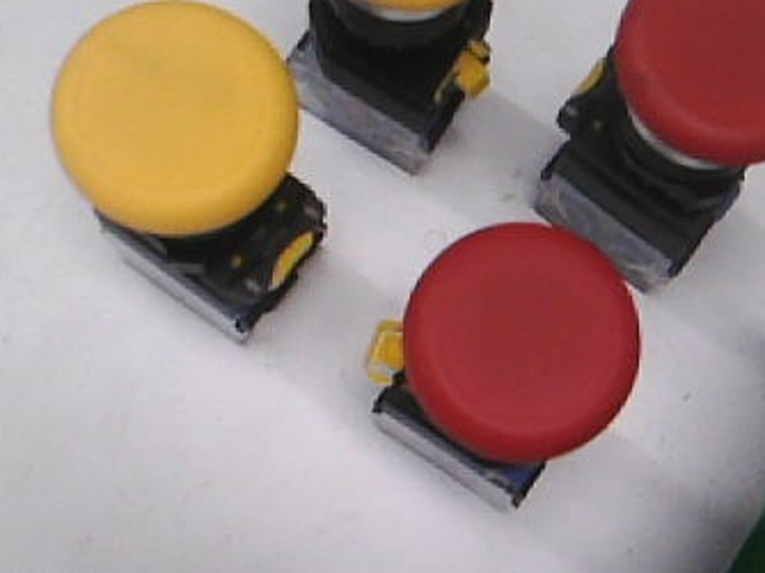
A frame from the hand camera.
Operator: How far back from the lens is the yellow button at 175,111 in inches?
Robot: 6.9 inches
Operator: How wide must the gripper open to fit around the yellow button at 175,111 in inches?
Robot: 1.5 inches
